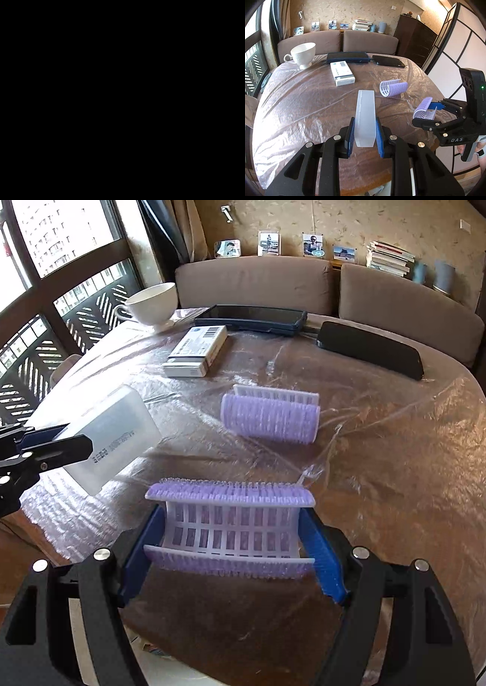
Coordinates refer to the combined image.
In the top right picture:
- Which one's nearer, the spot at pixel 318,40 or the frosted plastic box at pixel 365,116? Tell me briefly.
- Closer: the frosted plastic box at pixel 365,116
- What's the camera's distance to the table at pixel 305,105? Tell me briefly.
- The camera is 18.3 cm from the table at pixel 305,105.
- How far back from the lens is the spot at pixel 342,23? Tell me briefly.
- Looks like 110.0 cm.
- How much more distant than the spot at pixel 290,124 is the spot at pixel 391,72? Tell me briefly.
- The spot at pixel 391,72 is farther by 18.5 cm.
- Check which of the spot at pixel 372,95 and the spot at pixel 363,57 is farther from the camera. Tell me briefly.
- That's the spot at pixel 363,57.
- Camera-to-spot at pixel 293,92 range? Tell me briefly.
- 19.5 cm or so.
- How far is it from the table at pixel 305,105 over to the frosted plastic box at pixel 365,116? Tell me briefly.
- Close to 15.2 cm.
